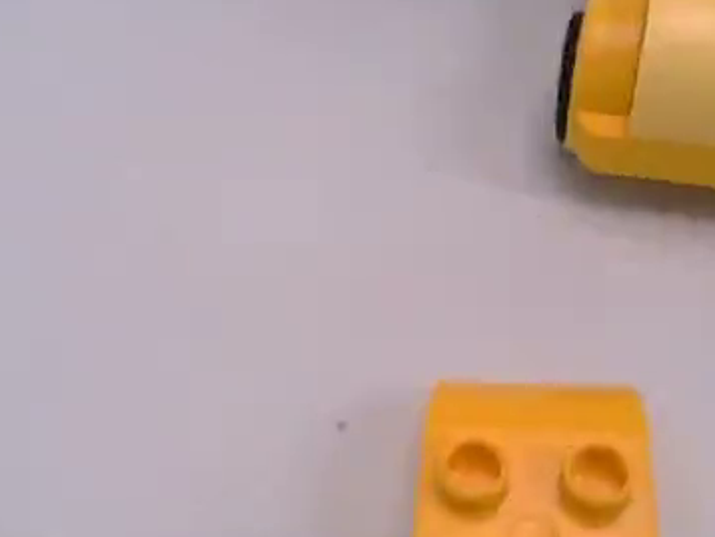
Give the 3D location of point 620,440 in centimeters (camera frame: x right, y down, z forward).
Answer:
(3.6, 2.3, 10.2)

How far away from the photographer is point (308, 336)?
149mm

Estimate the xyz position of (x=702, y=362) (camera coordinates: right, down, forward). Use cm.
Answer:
(6.1, 1.7, 13.2)

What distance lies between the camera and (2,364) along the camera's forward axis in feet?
0.510

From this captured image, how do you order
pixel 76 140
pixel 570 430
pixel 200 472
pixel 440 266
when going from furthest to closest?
pixel 76 140, pixel 440 266, pixel 200 472, pixel 570 430

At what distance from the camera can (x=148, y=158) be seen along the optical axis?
0.188 metres

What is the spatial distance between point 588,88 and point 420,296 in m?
0.050

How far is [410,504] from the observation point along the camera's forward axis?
0.408 ft

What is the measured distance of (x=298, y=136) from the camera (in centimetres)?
18.6

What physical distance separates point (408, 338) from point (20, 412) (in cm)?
7.2

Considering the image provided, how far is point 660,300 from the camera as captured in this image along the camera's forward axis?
0.142m

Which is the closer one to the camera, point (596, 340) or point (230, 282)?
point (596, 340)

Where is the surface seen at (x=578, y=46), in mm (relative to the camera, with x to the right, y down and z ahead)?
(42, -42, 148)

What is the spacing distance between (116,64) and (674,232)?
0.147 metres

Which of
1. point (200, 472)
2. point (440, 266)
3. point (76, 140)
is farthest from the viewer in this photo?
point (76, 140)

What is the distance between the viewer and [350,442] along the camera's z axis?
13.3 centimetres

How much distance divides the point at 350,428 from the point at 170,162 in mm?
84

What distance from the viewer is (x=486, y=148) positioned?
17.5cm

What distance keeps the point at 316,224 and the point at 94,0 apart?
11.6 cm

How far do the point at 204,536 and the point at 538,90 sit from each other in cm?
12.4

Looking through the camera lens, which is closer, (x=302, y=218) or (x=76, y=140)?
(x=302, y=218)

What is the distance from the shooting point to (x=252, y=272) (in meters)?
0.161

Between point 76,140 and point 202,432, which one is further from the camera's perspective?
point 76,140
